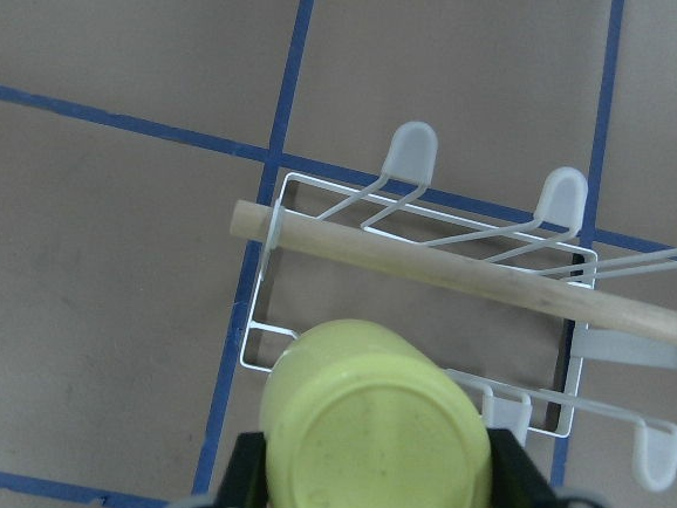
Need depth of the point at (x=569, y=272) from the camera.
(a) 38.9 centimeters
(b) 27.3 centimeters
a

In this image, which is closer: the point at (x=108, y=421) or the point at (x=445, y=458)?
(a) the point at (x=445, y=458)
(b) the point at (x=108, y=421)
a

Estimate the camera's range to the point at (x=563, y=445).
(a) 116.6 centimeters
(b) 21.3 centimeters
(c) 66.2 centimeters
(d) 37.6 centimeters
d

How far does the point at (x=293, y=373) sit from the point at (x=4, y=407)?
(a) 175.0 centimeters
(b) 94.0 centimeters
(c) 50.5 centimeters
(d) 27.1 centimeters
d

